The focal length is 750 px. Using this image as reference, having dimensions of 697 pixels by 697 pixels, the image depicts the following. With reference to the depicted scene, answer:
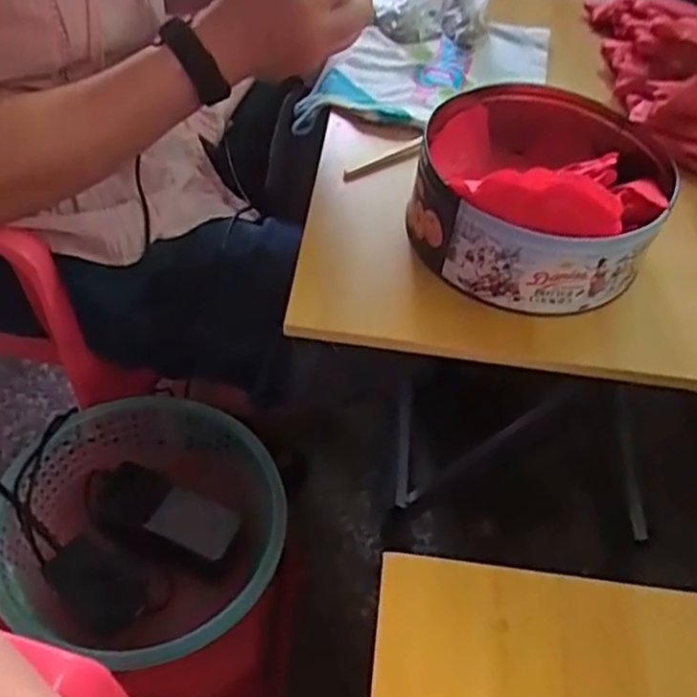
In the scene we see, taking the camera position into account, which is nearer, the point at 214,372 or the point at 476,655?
the point at 476,655

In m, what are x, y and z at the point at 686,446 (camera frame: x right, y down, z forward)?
(0.497, 0.144, 1.087)

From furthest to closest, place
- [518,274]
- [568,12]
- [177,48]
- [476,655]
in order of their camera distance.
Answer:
[568,12]
[177,48]
[518,274]
[476,655]

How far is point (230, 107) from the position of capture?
33.51 inches

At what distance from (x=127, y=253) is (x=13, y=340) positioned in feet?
0.71

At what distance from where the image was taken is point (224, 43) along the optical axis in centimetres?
58.0

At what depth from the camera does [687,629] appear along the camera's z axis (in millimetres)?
441

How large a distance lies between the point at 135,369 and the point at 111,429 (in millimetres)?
88

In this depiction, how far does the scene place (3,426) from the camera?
1100mm

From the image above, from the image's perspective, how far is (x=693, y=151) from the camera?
67.2 centimetres

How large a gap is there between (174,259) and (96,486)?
221 millimetres

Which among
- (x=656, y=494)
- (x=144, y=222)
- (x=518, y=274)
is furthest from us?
(x=656, y=494)

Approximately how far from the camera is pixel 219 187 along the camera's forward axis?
2.701 ft

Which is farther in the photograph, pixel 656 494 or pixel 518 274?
pixel 656 494

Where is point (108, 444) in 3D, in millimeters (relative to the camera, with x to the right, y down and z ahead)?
(-222, 89, 691)

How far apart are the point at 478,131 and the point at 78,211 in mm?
353

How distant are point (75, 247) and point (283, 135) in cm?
26.0

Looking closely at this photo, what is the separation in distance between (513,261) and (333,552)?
0.65 meters

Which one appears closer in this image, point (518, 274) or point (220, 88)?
point (518, 274)

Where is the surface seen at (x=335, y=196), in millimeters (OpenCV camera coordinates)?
(-12, -131, 646)

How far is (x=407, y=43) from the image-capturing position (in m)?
0.79

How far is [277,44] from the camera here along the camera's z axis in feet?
1.96

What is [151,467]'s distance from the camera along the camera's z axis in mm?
694
